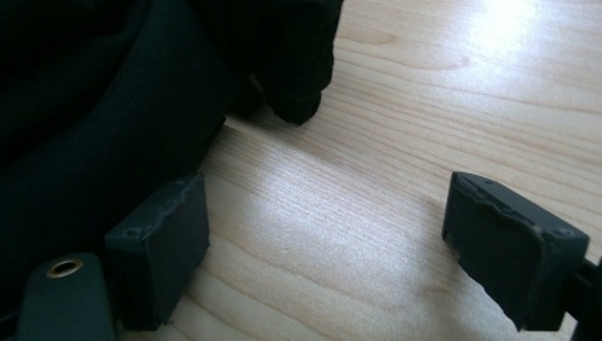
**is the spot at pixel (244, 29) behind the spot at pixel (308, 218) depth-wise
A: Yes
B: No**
B

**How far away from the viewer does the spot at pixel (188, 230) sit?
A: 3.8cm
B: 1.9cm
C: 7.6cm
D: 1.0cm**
C

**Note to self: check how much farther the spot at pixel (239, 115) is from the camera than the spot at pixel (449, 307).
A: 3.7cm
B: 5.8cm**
A

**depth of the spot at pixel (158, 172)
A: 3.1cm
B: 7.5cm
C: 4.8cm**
B

